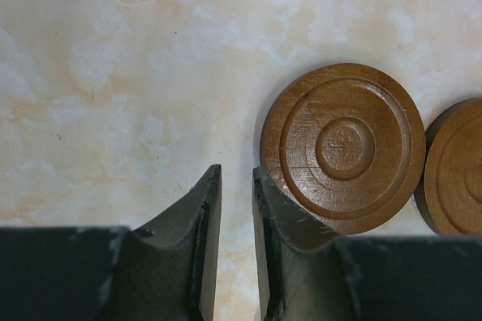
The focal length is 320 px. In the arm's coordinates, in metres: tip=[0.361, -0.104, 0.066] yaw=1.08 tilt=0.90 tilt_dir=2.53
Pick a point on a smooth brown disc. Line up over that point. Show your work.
Smooth brown disc: at (343, 141)
Where the gripper would land: (226, 165)
Error right in the image: about 0.075 m
Error up in the image: about 0.014 m
Image right, in the arm's axes = (cos(yaw), sin(yaw)) = (cos(1.08), sin(1.08)) = (0.471, 0.882)
Image up, in the arm's axes = (-sin(yaw), cos(yaw)) = (-0.882, 0.471)
Move = error right * image right + error up * image up = 0.075 * (0.471, 0.882) + 0.014 * (-0.882, 0.471) = (0.023, 0.073) m
Goal = tip + move = (0.361, -0.104) + (0.023, 0.073) = (0.384, -0.031) m
Distance to move = sqrt(0.023^2 + 0.073^2) = 0.077 m
Lined up before moving (within 0.02 m)? 0.077 >= 0.02, so no
